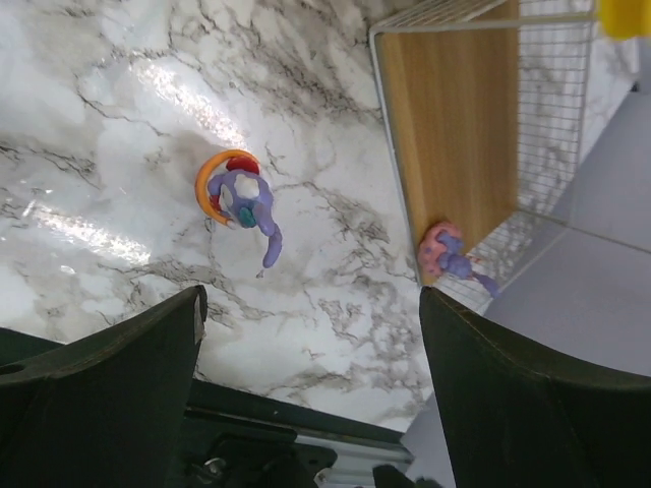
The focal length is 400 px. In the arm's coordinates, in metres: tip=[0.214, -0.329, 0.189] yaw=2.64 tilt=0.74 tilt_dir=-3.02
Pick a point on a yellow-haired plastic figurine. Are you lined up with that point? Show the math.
Yellow-haired plastic figurine: at (625, 19)
Where the gripper would land if lowered straight down: (168, 184)
Offset right in the picture ≈ 0.075 m
Offset up in the picture ≈ 0.090 m
Picture right, in the arm's axes = (cos(yaw), sin(yaw)) = (cos(2.64), sin(2.64)) = (-0.877, 0.481)
Picture up, in the arm's axes = (-sin(yaw), cos(yaw)) = (-0.481, -0.877)
Move = offset right × picture right + offset up × picture up = 0.075 × (-0.877, 0.481) + 0.090 × (-0.481, -0.877) = (-0.109, -0.043) m
Target = tip + move = (0.214, -0.329) + (-0.109, -0.043) = (0.105, -0.372) m
Length of the move = √((-0.109)² + (-0.043)²) = 0.117 m
Lined up (within 0.02 m)? 0.117 ≥ 0.02, so no
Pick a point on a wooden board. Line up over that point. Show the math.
Wooden board: at (451, 81)
Where the gripper would land if lowered straight down: (168, 184)
Offset right in the picture ≈ 0.273 m
Offset up in the picture ≈ 0.054 m
Picture right, in the arm's axes = (cos(yaw), sin(yaw)) = (cos(2.64), sin(2.64)) = (-0.877, 0.481)
Picture up, in the arm's axes = (-sin(yaw), cos(yaw)) = (-0.481, -0.877)
Move = offset right × picture right + offset up × picture up = 0.273 × (-0.877, 0.481) + 0.054 × (-0.481, -0.877) = (-0.265, 0.084) m
Target = tip + move = (0.214, -0.329) + (-0.265, 0.084) = (-0.051, -0.245) m
Length of the move = √((-0.265)² + 0.084²) = 0.278 m
Lined up already (within 0.02 m)? 0.278 ≥ 0.02, so no
